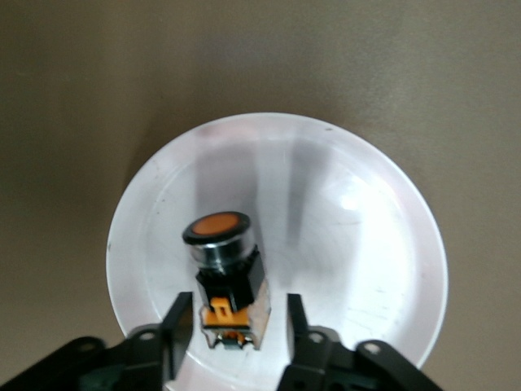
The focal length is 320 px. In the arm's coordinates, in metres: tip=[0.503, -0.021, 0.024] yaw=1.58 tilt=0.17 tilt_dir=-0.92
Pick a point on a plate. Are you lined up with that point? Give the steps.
Plate: pixel (348, 236)
Going straight down, the gripper lands at: (241, 311)
Error right in the picture ≈ 0.056 m
Error up in the picture ≈ 0.033 m
Picture right, in the arm's axes = (cos(yaw), sin(yaw)) = (cos(1.58), sin(1.58)) = (-0.009, 1.000)
Picture up, in the arm's axes = (-sin(yaw), cos(yaw)) = (-1.000, -0.009)
Move = error right * picture right + error up * picture up = 0.056 * (-0.009, 1.000) + 0.033 * (-1.000, -0.009) = (-0.034, 0.056) m
Goal = tip + move = (0.503, -0.021) + (-0.034, 0.056) = (0.469, 0.035) m
Length of the move = sqrt((-0.034)^2 + 0.056^2) = 0.066 m
Lined up (within 0.02 m)? 0.066 >= 0.02, so no
